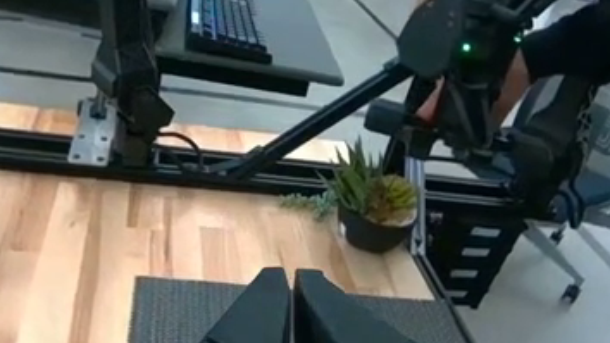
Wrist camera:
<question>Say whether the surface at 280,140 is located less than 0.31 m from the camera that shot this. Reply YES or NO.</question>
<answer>NO.</answer>
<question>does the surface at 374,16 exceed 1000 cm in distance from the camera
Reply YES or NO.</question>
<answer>NO.</answer>
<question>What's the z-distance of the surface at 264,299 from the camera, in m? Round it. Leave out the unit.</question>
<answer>0.09</answer>
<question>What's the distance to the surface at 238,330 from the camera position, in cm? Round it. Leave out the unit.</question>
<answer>8</answer>
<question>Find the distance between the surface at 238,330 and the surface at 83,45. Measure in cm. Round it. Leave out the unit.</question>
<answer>342</answer>
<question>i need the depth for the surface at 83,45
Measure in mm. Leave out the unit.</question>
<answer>3152</answer>
